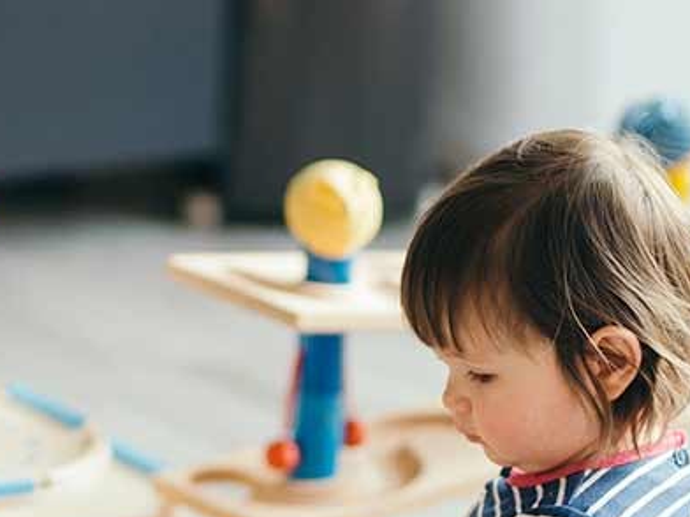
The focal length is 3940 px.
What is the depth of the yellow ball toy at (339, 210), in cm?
262.1
